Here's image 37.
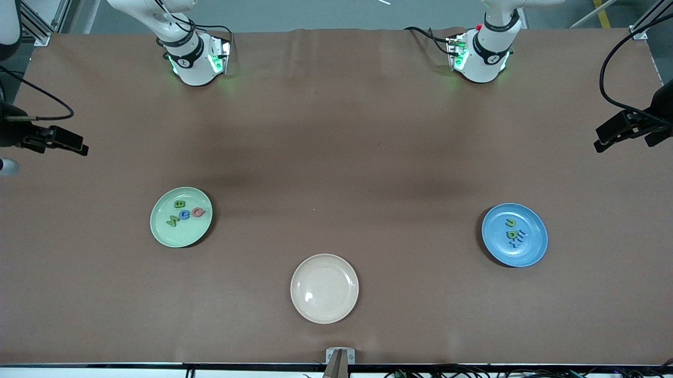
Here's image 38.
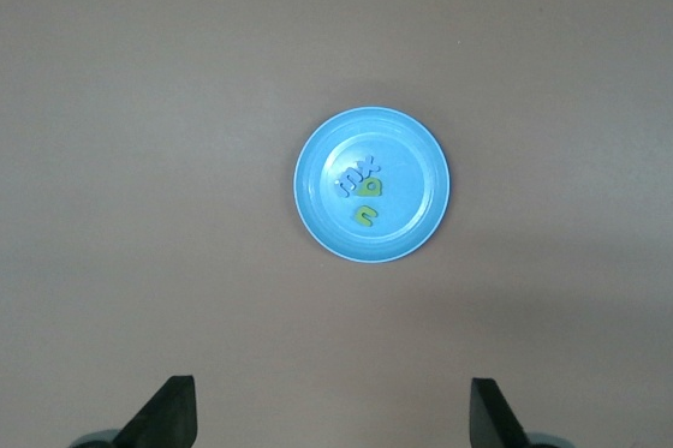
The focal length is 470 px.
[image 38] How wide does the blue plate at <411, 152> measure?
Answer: Somewhere near 200 millimeters.
